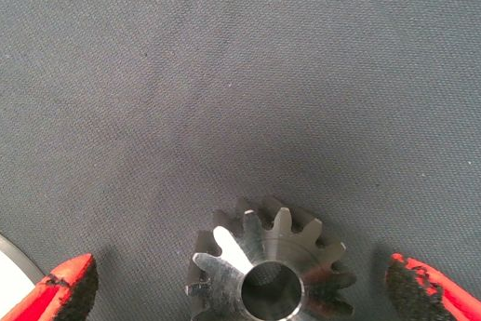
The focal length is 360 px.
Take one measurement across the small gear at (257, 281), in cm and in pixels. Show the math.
Real span ≈ 3.6 cm
Opposite edges: (195, 250), (329, 317)
Span in the image = √((329 − 195)² + (317 − 250)²) = 150 px
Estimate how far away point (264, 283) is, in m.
0.105
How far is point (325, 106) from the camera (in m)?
0.108
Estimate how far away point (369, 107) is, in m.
0.108
